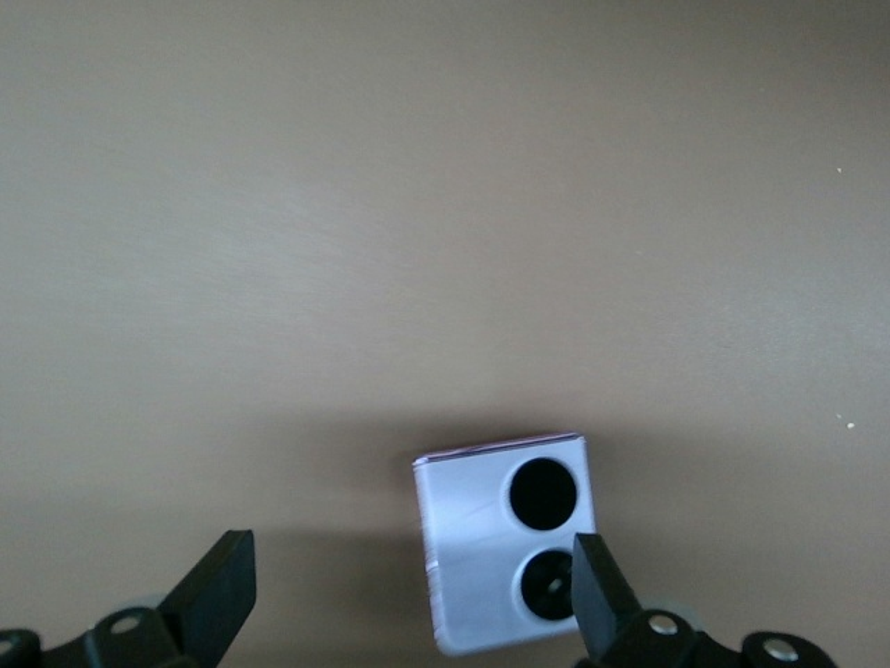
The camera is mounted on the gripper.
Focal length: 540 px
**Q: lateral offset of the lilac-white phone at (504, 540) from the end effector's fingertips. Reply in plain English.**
Should be 3.0 cm to the right.

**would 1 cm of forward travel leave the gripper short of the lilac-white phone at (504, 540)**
Yes.

